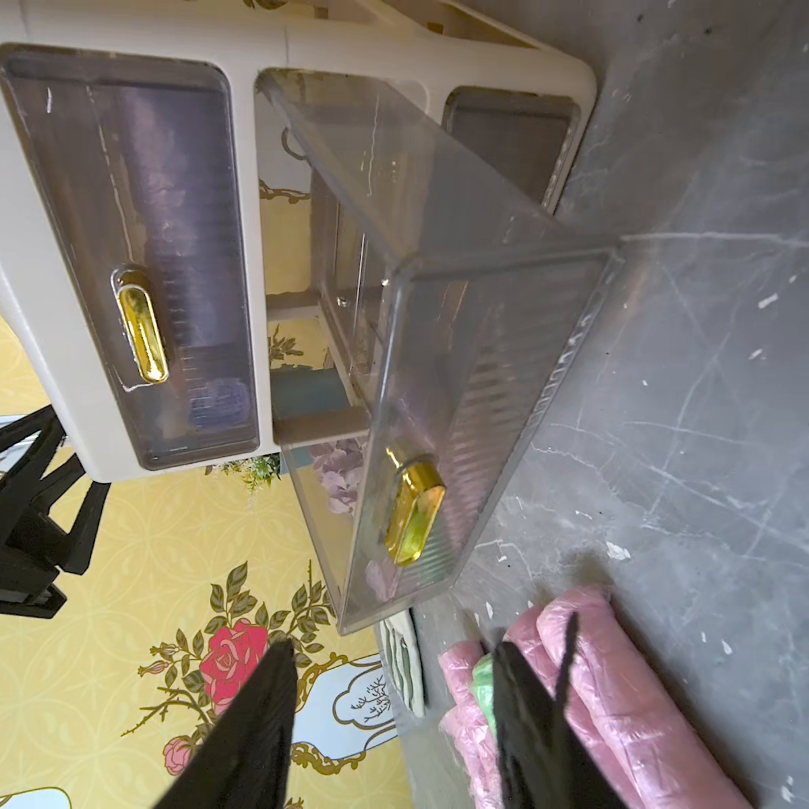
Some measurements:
Q1. Suppose the pink roll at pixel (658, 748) stays put and the gold handle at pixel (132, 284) is blown away from it. Would the gold handle drift to the right in the photo?
A1. No.

Q2. Which way, right or left, is the wrong direction to pan the camera to centre the pink roll?
A2. Left.

Q3. When the gold handle is dragged toward the photo's centre, which side of it leads, left or right?
A3. Right.

